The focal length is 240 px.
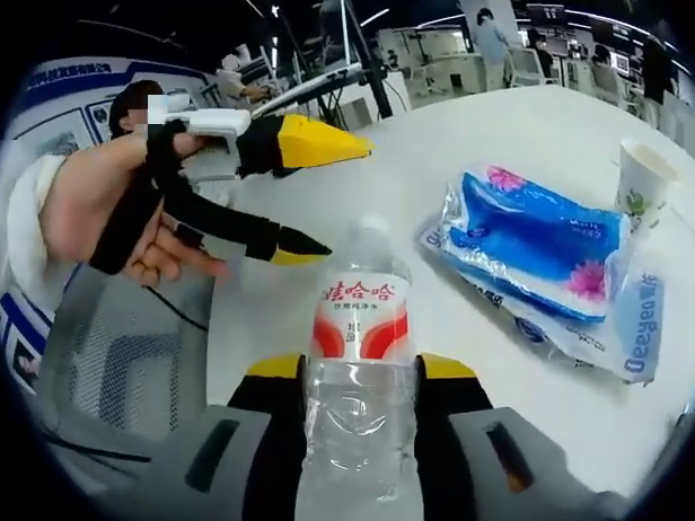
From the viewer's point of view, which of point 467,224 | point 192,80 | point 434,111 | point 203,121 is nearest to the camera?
point 203,121

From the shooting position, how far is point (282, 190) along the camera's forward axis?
37.9cm

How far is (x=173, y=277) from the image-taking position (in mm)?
147

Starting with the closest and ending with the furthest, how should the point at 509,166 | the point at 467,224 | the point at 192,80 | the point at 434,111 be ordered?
1. the point at 467,224
2. the point at 509,166
3. the point at 434,111
4. the point at 192,80

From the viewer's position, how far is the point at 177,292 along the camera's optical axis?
0.787ft

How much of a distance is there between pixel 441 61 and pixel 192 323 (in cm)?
506.4

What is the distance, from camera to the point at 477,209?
5.94 inches

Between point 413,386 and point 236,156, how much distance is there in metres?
0.132

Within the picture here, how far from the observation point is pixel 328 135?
104mm

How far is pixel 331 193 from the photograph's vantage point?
310 mm

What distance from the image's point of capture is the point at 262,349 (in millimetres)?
178

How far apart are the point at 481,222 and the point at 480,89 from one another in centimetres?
435.1

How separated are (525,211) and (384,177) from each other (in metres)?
0.199

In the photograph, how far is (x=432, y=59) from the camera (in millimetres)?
3063

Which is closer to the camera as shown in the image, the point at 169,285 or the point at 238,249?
the point at 238,249

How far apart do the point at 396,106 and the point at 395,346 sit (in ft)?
6.793

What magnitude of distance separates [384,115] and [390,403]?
27.08 inches

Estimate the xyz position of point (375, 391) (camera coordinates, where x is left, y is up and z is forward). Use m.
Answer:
(-0.011, -0.053, 0.085)

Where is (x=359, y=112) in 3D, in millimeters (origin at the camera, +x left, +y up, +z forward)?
(-90, 1234, 1708)

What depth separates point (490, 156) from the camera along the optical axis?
0.250 meters

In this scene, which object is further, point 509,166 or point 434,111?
point 434,111

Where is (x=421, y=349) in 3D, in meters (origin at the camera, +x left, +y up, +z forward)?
(-0.046, -0.056, 0.137)
